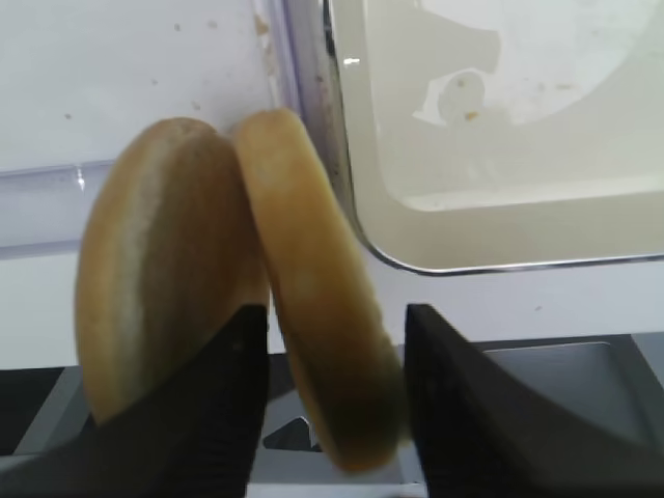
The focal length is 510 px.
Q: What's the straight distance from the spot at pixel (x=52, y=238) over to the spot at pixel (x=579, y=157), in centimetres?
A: Around 19.4 cm, point to point.
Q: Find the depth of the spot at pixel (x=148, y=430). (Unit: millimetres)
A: I'd estimate 68 mm.
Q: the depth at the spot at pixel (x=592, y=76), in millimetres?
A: The depth is 157 mm.
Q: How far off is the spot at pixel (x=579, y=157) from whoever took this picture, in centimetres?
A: Around 17.1 cm.
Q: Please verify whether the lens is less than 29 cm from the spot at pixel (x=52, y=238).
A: Yes
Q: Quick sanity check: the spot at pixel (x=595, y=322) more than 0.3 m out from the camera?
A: No
